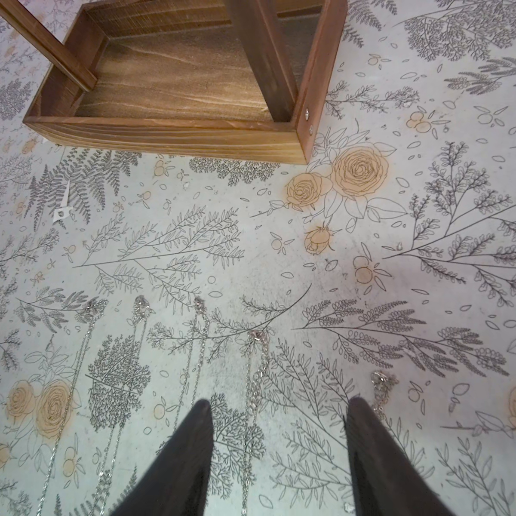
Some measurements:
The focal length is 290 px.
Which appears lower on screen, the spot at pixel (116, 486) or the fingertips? the spot at pixel (116, 486)
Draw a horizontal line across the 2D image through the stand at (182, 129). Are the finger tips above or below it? below
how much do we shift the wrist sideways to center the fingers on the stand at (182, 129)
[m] 0.073 m left
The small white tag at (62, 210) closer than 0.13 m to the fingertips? no
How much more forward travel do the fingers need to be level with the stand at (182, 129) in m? 0.167 m
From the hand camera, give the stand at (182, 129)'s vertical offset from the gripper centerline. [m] 0.071 m up
